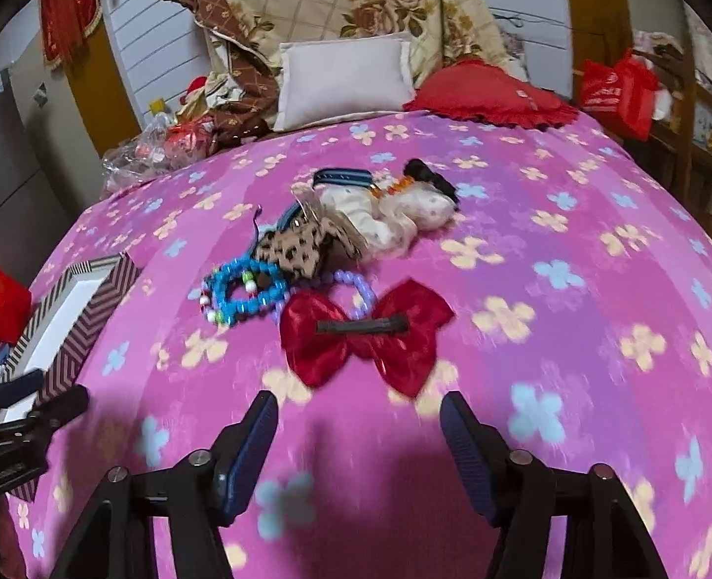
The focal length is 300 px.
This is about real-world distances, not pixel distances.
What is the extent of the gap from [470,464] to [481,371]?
0.099m

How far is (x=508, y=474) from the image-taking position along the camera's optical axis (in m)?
0.061

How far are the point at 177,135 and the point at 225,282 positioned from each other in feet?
2.862

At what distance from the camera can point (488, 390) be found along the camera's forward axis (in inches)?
6.06

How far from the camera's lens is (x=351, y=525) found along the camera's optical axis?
0.376 feet

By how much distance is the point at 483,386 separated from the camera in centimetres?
15.6

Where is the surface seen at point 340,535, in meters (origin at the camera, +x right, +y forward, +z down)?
(-0.007, 0.111, 0.118)

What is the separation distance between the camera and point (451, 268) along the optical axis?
228 millimetres

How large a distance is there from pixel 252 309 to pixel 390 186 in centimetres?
16.9

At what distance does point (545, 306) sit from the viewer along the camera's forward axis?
0.187 meters

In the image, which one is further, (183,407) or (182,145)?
(182,145)

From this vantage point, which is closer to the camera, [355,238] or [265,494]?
[265,494]

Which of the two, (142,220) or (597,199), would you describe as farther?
(142,220)

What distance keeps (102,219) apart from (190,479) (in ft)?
2.775

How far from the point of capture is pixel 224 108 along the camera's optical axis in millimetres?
765

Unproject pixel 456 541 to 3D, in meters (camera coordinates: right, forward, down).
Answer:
(0.048, 0.100, 0.116)

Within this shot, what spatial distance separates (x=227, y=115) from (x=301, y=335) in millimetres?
890

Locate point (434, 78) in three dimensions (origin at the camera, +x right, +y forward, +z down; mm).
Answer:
(206, 648, -568)

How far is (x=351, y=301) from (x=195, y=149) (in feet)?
2.758

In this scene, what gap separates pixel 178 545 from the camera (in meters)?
0.036

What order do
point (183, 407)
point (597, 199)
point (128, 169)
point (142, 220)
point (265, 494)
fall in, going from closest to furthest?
1. point (265, 494)
2. point (183, 407)
3. point (597, 199)
4. point (142, 220)
5. point (128, 169)

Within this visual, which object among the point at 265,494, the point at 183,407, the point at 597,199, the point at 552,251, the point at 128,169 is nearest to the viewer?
the point at 265,494

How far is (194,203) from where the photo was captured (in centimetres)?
43.5
